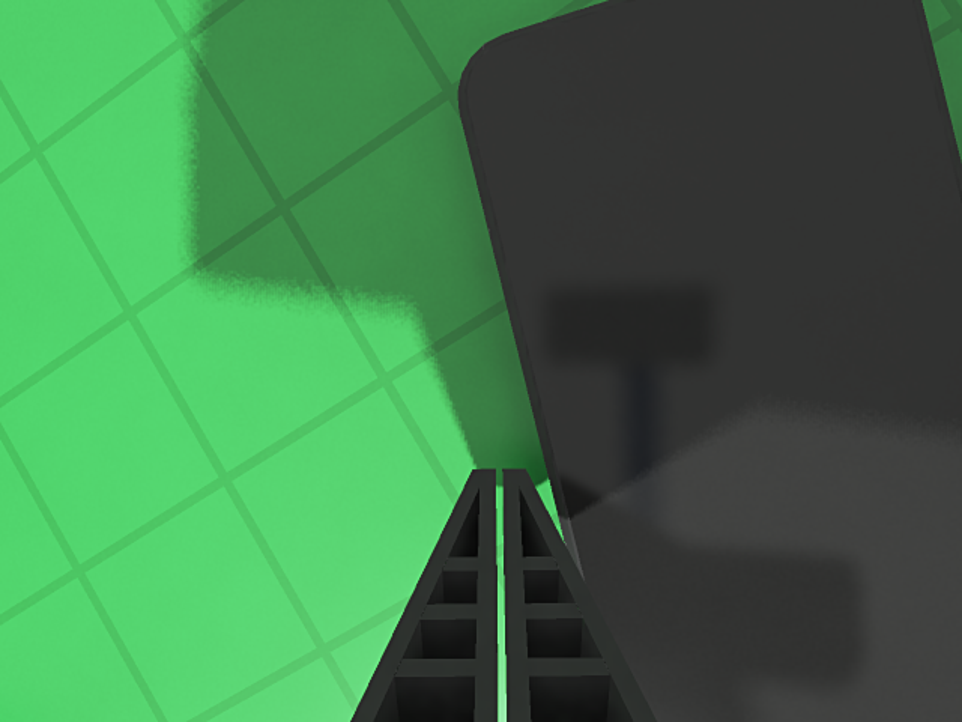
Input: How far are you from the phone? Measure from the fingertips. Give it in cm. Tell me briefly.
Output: The phone lies roughly 4.6 centimetres from the fingertips.
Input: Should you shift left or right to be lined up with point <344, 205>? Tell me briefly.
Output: With respect to the fingers, point <344, 205> is located on the left.
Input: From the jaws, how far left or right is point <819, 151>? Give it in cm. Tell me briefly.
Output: Taken left-right from the claw, point <819, 151> is located 4.8 centimetres right.
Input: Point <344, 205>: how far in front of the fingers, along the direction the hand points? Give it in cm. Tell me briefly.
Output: Only counting the approach direction, point <344, 205> is forward of the fingertip plane by 3.6 centimetres.
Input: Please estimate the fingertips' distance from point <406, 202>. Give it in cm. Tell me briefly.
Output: The gap between the jaw tips and point <406, 202> is about 5.5 centimetres.
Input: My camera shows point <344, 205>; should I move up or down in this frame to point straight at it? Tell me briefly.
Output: The gripper, to aim squarely at point <344, 205>, must move in the image up.
